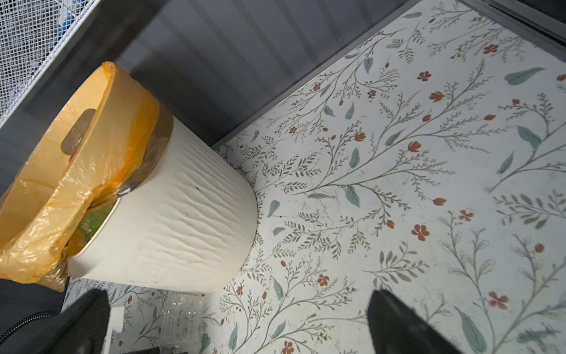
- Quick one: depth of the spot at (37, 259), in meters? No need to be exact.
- Close to 0.22 m.
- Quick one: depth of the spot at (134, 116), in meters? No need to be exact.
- Close to 0.26 m.
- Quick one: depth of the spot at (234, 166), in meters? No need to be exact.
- Close to 0.55 m.
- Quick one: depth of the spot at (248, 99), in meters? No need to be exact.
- Close to 0.59 m.
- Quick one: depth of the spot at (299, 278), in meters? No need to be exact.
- Close to 0.39 m.
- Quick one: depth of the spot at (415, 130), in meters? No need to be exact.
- Close to 0.39 m.
